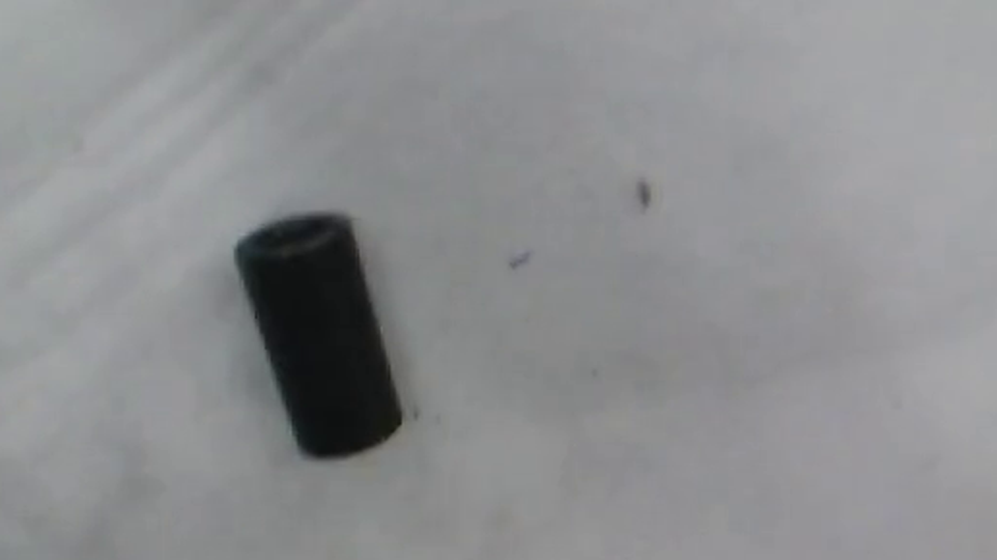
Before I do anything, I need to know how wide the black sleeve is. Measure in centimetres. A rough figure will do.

Approximately 2 centimeters

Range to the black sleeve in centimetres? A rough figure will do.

Approximately 15 centimeters

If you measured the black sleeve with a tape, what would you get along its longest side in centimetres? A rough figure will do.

Approximately 4 centimeters

